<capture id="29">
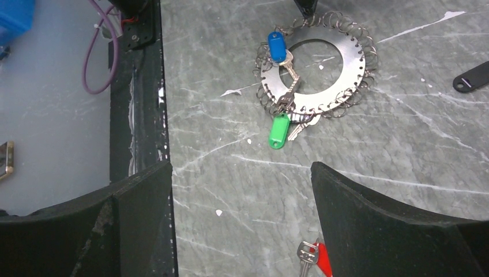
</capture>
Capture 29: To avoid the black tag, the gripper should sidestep left.
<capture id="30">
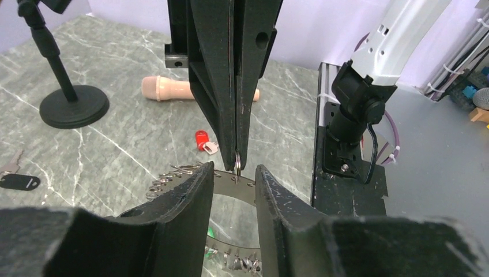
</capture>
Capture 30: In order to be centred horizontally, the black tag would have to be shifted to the right.
